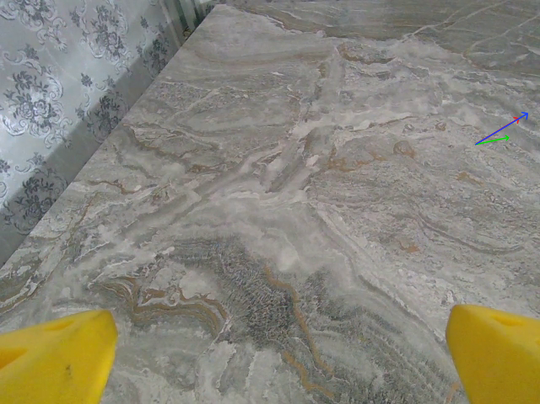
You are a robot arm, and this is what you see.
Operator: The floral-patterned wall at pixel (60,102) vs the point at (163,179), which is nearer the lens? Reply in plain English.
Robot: The point at (163,179) is nearer the lens.
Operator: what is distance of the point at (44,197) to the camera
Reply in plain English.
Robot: I'd estimate 30.0 cm.
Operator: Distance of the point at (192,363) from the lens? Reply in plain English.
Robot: Its depth is about 16.0 cm.
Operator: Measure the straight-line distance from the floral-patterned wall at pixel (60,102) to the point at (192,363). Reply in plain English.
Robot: Just about 27.3 cm.
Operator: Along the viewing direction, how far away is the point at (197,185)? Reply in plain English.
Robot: About 23.0 cm from the camera.
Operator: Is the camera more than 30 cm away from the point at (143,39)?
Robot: Yes
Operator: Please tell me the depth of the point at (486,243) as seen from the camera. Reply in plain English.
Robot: 17.3 cm, roughly.
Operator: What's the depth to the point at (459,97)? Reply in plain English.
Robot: Its depth is about 24.3 cm.
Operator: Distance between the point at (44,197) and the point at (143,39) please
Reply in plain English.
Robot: Estimated: 22.0 cm.
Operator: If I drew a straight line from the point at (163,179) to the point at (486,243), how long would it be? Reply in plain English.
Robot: 20.6 cm or so.
